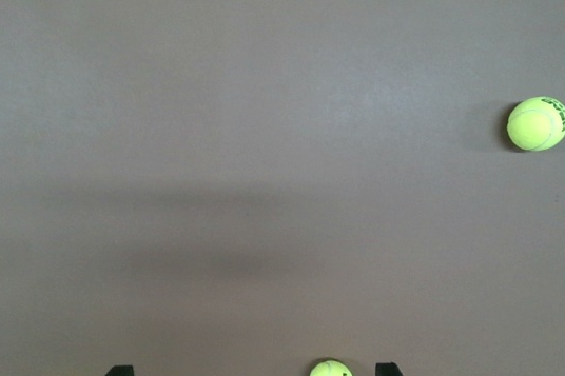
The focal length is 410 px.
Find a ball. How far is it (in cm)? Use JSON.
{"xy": [539, 122], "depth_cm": 49.2}
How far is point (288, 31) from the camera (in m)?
0.54
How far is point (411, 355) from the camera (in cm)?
62.7
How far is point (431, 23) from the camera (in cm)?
52.8
